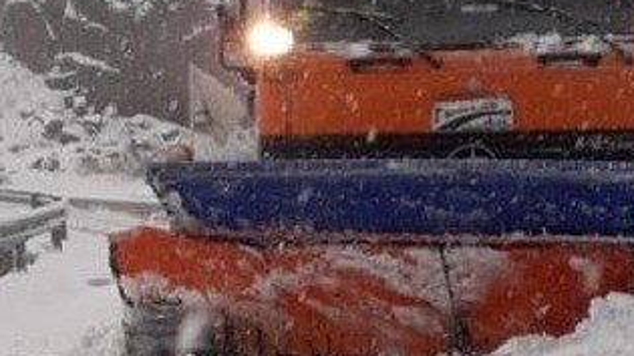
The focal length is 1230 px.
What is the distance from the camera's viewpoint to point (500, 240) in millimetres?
4718

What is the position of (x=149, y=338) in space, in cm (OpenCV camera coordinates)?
(-68, 65, 496)

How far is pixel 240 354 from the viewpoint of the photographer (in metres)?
5.01

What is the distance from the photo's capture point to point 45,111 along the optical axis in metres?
31.3

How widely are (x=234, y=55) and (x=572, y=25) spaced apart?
1.83 m

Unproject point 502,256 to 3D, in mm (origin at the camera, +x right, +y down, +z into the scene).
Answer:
(701, 299, 4736)

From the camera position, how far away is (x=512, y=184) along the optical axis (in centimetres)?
463

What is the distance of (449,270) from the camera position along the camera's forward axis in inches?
188

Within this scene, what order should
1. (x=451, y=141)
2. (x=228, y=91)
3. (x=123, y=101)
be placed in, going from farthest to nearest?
(x=123, y=101) > (x=228, y=91) > (x=451, y=141)

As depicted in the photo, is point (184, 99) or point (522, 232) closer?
point (522, 232)

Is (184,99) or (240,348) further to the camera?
(184,99)

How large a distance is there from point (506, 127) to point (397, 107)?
0.53 metres

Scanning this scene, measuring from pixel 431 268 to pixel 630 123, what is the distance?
1.80 meters

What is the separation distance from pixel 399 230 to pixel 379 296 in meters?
0.29

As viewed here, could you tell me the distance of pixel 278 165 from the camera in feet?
16.0

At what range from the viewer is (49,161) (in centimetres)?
3004

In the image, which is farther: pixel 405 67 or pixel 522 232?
pixel 405 67

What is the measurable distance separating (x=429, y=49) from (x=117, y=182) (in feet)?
77.3

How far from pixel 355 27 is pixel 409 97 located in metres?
0.49

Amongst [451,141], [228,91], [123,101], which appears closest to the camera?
[451,141]

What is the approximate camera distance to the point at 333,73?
243 inches

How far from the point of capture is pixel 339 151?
619cm

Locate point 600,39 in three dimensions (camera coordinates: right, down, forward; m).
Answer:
(1.38, -0.67, 6.15)
